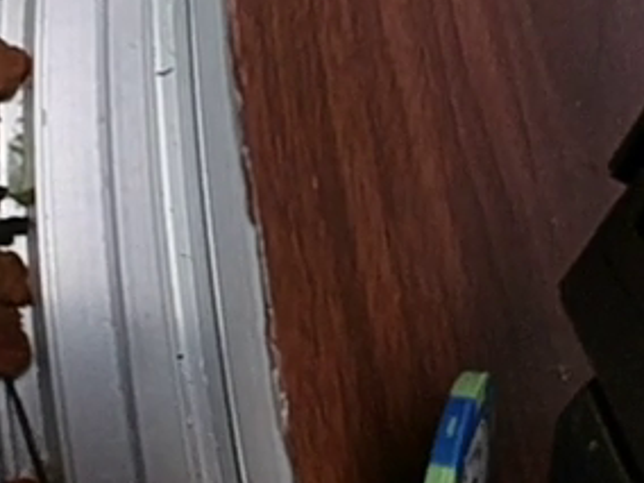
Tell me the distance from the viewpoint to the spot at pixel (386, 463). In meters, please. The depth is 0.112 meters.
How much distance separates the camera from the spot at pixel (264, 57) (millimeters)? It's 116 millimeters away.
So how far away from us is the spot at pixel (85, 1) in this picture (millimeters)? 103 millimeters or so.
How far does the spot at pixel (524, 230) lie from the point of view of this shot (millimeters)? Estimated at 135 millimeters.
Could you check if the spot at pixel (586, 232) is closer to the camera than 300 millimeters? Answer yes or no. yes
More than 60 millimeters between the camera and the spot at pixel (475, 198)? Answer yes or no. yes
